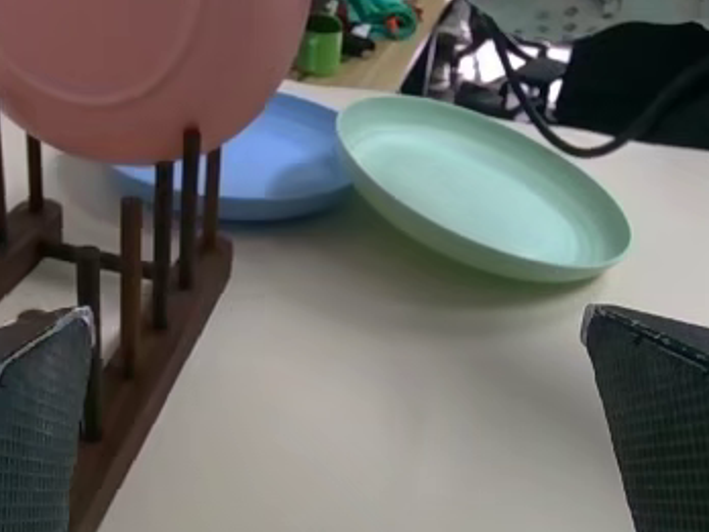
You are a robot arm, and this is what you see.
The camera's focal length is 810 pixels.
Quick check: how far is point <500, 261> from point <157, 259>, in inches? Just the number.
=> 6.8
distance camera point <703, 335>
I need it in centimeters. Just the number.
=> 8.9
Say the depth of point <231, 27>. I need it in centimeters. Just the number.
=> 30.5
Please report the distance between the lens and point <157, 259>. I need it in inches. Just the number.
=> 13.4
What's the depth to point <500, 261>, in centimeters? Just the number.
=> 41.7
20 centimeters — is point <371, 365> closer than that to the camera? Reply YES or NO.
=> NO
